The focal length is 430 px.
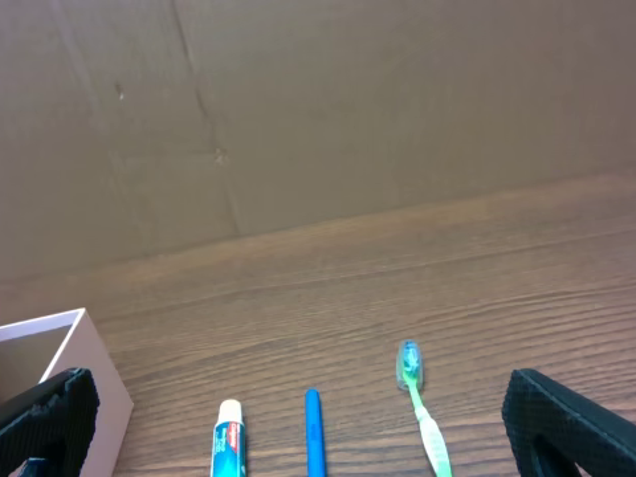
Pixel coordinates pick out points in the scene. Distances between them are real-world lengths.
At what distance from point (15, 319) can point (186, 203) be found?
10.56 inches

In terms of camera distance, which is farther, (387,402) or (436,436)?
(387,402)

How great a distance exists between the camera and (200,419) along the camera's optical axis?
0.336 m

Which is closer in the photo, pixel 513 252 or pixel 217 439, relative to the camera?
pixel 217 439

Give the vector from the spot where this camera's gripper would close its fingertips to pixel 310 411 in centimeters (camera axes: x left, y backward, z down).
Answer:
(0.0, -21.7, 9.1)

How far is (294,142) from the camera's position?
587 millimetres

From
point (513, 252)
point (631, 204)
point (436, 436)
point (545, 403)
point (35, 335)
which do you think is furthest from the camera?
point (631, 204)

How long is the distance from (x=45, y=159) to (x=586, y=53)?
73.0 cm

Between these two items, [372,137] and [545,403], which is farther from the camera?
[372,137]

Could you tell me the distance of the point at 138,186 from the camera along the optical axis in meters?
0.597

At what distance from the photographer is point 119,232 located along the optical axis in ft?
2.048

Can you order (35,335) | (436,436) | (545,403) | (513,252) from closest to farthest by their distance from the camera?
(545,403)
(436,436)
(35,335)
(513,252)

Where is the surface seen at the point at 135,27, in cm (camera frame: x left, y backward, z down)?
(22.4, -51.2, -26.0)

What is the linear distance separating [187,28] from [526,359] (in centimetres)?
50.8

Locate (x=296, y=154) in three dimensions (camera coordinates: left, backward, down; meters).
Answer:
(0.031, -0.594, -0.116)

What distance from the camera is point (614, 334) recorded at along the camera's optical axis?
1.135 ft

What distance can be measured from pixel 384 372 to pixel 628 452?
29.7 centimetres

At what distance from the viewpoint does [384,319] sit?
0.410 meters

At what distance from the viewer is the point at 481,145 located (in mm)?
607

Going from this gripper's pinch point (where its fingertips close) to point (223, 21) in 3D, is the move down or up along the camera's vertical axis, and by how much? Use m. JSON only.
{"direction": "up", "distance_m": 0.300}

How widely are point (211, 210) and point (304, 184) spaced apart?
0.459ft

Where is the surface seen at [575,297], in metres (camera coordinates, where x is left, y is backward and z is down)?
(-0.229, -0.394, 0.053)

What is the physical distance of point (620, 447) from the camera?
6.5 centimetres

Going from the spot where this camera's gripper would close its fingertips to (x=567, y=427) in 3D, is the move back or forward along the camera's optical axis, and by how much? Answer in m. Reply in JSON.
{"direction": "back", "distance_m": 0.018}

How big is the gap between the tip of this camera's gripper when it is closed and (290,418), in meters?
0.250

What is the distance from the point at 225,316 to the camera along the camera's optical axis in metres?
0.462

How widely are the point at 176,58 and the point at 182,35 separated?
29 millimetres
